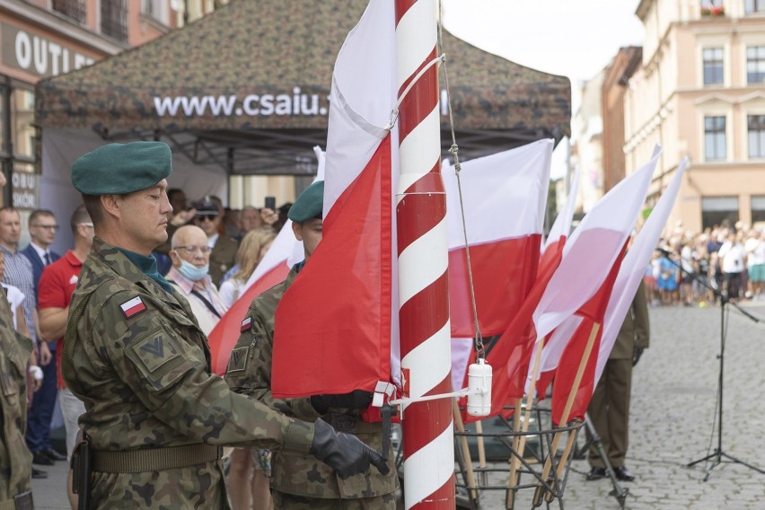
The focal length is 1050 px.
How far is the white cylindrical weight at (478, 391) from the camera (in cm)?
313.7
